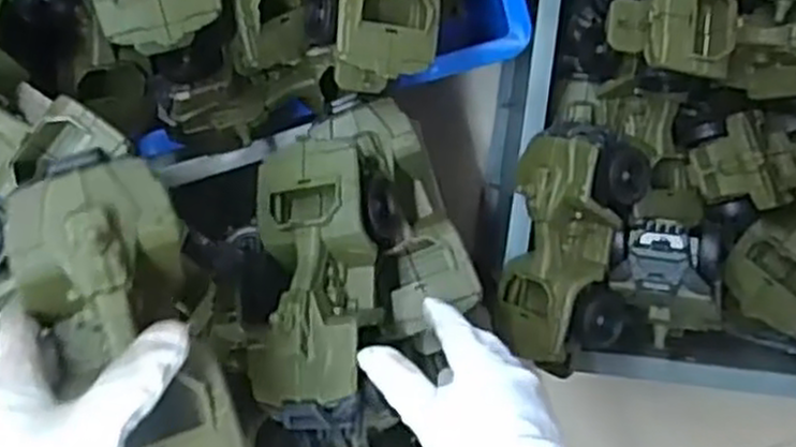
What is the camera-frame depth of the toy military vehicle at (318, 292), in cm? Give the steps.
Edges: (326, 139), (309, 402)
Physical size parallel to the image plane ≈ 17.3 cm
Apparent size = √((326 − 309)² + (402 − 139)²) = 264 px
Focal length ≈ 820 px
Distance from the camera = focal length × physical size ÷ apparent size = 820 × 17.3 ÷ 264 = 53.7 cm
